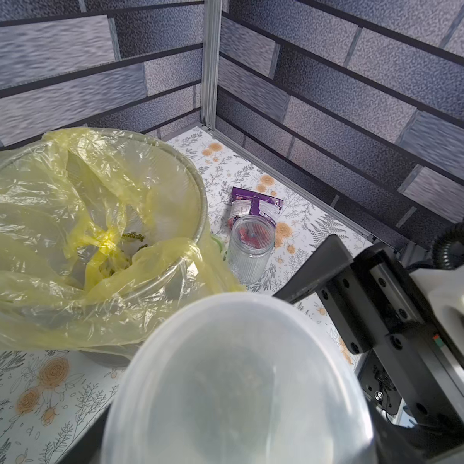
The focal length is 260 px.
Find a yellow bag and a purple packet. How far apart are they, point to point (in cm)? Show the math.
Yellow bag: at (55, 248), depth ~ 30.8 cm
Purple packet: at (253, 203), depth ~ 62.9 cm
Offset across the image ~ 26.9 cm
Depth offset = 62.9 - 30.8 = 32.1 cm
Distance = sqrt(offset across the image**2 + depth offset**2) = sqrt(26.9**2 + 32.1**2) = 41.9 cm
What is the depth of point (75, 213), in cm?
30.7
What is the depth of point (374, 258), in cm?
16.5
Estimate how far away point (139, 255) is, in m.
0.271
